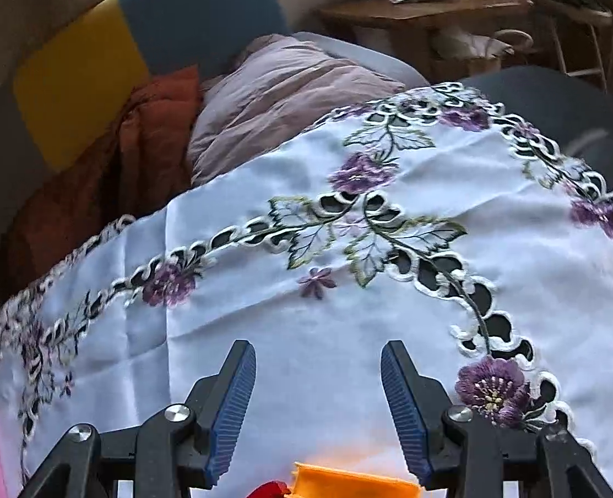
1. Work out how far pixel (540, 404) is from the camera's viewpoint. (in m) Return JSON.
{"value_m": 0.146}
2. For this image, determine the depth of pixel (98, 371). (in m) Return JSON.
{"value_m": 0.259}
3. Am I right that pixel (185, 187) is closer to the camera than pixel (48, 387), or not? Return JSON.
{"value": false}
